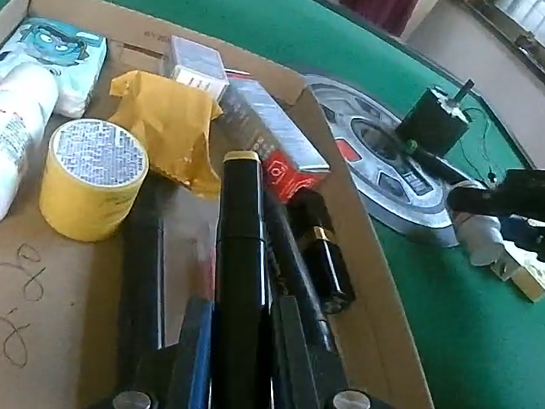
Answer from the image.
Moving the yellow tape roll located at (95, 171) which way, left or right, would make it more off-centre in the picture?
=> Left.
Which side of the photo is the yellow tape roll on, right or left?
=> Left.
